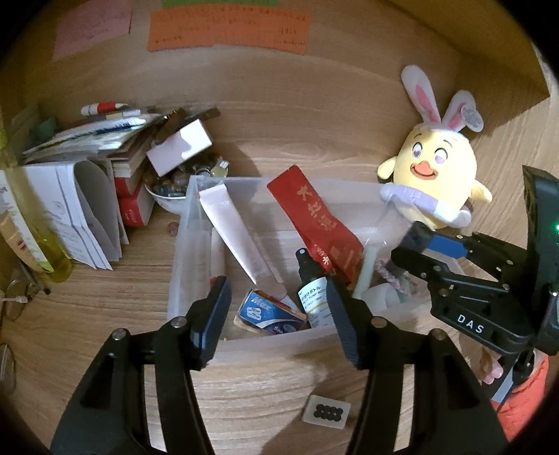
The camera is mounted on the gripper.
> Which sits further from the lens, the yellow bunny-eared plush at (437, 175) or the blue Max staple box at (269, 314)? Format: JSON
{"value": "yellow bunny-eared plush"}
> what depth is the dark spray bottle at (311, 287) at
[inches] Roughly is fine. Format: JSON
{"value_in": 7}
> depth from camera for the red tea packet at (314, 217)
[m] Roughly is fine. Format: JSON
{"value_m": 0.21}
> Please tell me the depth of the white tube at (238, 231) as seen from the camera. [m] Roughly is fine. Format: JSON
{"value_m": 0.19}
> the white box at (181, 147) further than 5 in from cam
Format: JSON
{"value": true}
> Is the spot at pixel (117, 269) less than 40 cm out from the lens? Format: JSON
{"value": true}
